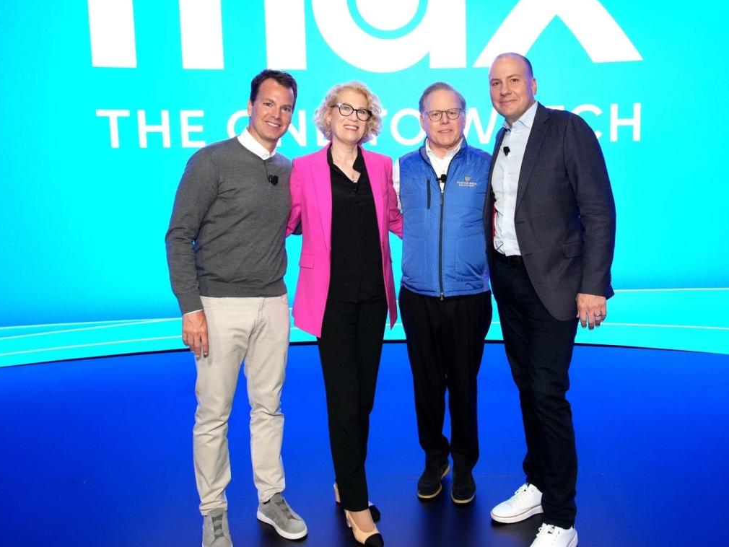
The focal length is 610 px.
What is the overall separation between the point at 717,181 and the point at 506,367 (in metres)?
2.50

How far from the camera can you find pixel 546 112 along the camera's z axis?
6.59ft

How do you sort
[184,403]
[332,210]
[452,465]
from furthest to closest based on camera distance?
[184,403] → [452,465] → [332,210]

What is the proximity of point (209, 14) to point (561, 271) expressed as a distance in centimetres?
400

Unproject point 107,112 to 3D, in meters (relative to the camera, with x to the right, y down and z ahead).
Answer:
(-2.04, -1.29, 4.95)

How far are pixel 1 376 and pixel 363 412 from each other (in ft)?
10.9

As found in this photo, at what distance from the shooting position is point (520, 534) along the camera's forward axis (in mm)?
2159

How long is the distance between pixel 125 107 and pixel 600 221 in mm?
4218

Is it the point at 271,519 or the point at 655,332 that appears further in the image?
the point at 655,332

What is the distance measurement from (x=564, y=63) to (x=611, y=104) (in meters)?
0.51

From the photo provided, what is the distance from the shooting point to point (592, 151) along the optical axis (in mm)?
1933

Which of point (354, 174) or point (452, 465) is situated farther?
point (452, 465)

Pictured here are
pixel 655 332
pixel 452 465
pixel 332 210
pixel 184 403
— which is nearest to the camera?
pixel 332 210

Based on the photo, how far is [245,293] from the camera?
2.10 meters

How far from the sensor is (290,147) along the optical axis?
5.10 metres

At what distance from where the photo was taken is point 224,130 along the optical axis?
16.6 feet

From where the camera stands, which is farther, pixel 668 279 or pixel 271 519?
pixel 668 279

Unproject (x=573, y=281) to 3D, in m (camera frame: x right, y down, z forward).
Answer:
(0.68, 0.02, 1.97)

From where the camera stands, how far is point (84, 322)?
5190 mm

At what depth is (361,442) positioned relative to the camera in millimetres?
2169

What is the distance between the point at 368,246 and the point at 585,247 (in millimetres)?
718

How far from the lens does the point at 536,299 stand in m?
2.00

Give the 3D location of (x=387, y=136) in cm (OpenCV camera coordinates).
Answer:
(20, -114, 504)
